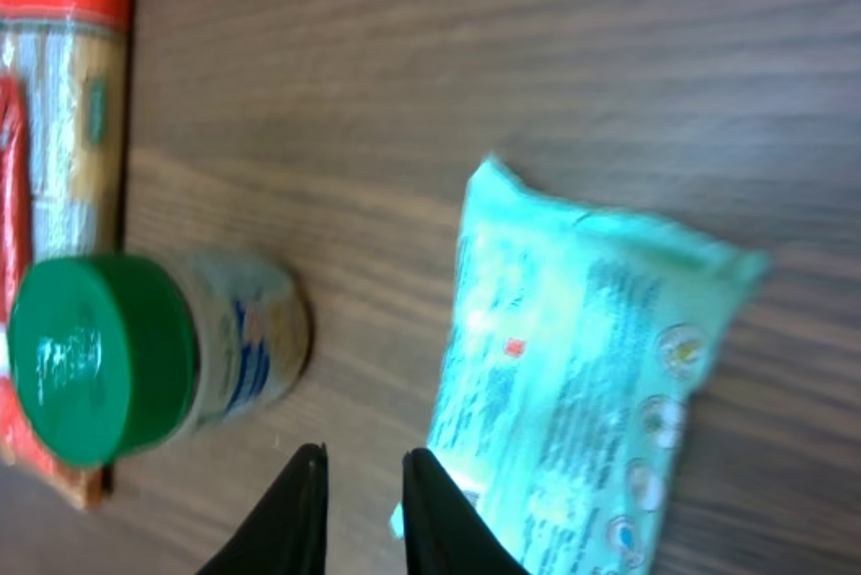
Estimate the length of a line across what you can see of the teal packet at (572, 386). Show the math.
Actual size: about 6.4 cm
Opposite edges: (449, 343), (682, 426)
Apparent size = sqrt((682 - 449)^2 + (426 - 343)^2) = 247 px
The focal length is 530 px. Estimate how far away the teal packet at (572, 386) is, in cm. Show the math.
Distance from the camera = focal length * actual size / apparent size = 530 * 6.4 / 247 = 13.7 cm
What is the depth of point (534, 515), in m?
0.149
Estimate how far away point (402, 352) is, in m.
0.195
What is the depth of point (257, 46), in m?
0.221
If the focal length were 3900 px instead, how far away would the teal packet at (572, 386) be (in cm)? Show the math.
Distance from the camera = focal length * actual size / apparent size = 3900 * 6.4 / 247 = 101.1 cm
